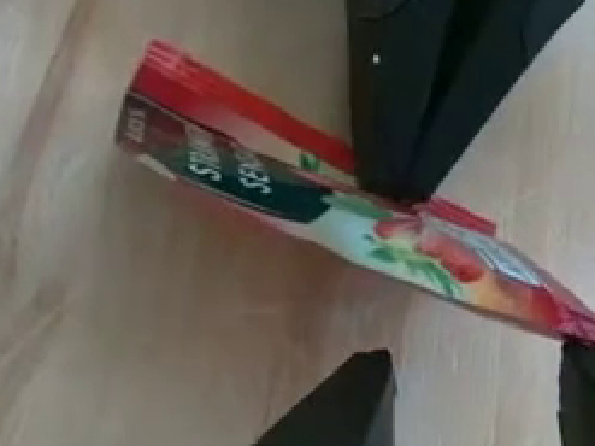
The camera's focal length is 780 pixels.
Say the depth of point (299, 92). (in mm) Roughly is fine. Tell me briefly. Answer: 150 mm, roughly.
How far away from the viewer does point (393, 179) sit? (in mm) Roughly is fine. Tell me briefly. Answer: Looks like 140 mm.
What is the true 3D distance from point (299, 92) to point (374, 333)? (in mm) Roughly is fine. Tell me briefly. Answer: Around 48 mm, point to point.
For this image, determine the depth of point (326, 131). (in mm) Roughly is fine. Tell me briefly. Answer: The camera is 149 mm from point (326, 131).
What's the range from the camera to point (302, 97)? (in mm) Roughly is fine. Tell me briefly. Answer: Approximately 150 mm.
